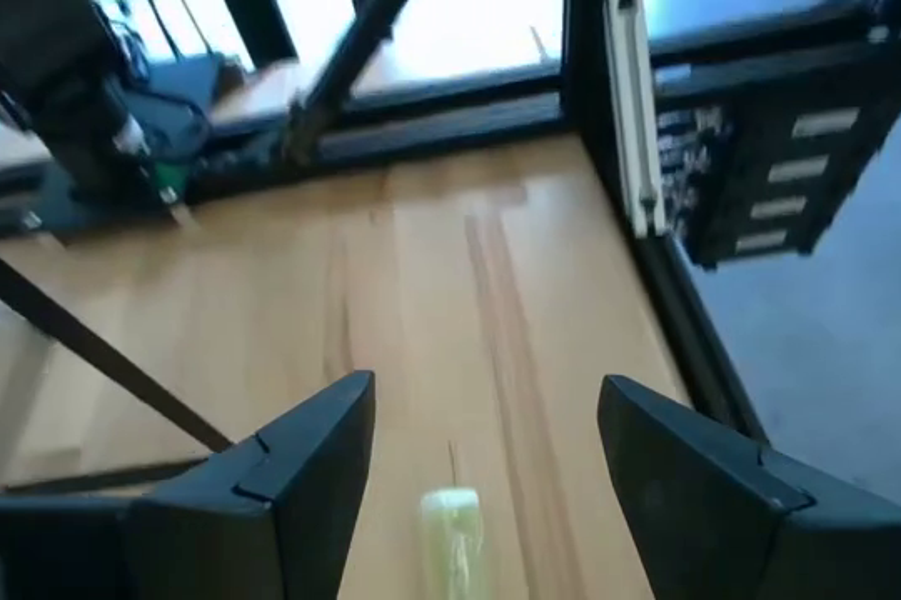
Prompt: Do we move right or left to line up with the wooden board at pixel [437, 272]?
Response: left

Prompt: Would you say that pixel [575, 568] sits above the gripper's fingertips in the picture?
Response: no

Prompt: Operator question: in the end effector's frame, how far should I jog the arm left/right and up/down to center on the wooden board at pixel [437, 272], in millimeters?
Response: 13 mm to the left, then 43 mm down

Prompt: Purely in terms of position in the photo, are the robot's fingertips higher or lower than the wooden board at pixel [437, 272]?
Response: lower

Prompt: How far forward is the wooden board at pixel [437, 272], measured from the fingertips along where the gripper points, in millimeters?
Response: 235 mm

